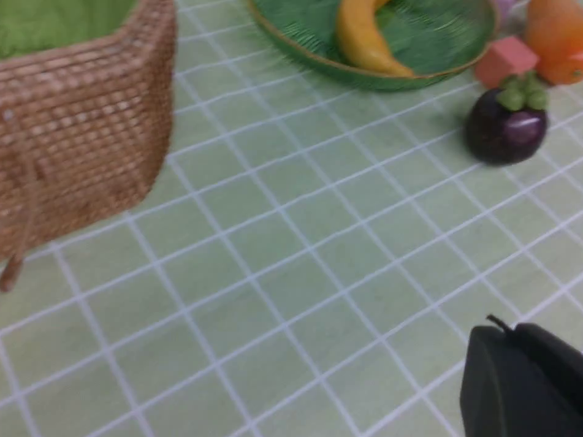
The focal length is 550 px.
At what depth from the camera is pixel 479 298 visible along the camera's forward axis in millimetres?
387

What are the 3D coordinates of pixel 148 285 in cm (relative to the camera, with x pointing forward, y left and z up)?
(34.3, 8.9, -4.2)

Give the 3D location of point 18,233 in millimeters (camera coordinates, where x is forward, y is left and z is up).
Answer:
(319, 157, -8)

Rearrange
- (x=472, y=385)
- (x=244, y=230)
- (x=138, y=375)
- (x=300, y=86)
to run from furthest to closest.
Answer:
(x=300, y=86)
(x=244, y=230)
(x=138, y=375)
(x=472, y=385)

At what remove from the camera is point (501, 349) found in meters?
0.103

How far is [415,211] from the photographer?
0.427m

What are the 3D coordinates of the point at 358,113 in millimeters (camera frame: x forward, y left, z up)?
(487, -59, 93)

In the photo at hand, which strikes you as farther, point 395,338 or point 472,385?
point 395,338

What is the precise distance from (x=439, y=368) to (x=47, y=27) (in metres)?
0.348

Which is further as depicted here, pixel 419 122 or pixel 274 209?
pixel 419 122

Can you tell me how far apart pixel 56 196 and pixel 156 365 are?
0.365 feet

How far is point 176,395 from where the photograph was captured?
30.4 centimetres

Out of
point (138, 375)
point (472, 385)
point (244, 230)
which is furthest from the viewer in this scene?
point (244, 230)

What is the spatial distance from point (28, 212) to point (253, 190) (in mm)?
156

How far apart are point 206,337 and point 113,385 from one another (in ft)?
0.190

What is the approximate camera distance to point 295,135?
0.454m

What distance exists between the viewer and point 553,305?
396 millimetres

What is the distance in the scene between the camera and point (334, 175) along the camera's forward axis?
435 mm

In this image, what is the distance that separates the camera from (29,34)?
38.9cm

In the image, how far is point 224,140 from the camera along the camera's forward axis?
43.5 centimetres

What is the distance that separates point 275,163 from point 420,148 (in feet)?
0.436

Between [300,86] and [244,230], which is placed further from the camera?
[300,86]

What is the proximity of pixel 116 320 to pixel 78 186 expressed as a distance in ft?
0.265
